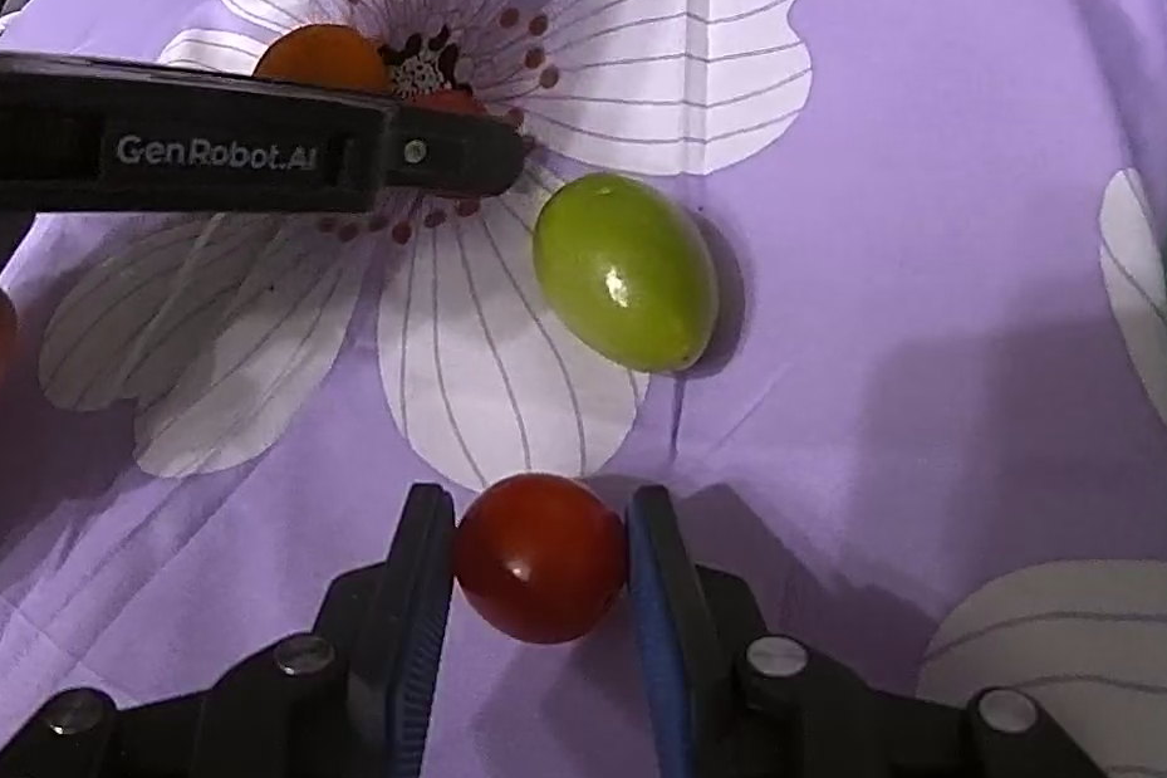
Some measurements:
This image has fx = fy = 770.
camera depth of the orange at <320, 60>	7.4 inches
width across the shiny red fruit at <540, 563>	1.1 inches
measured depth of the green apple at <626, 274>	5.5 inches
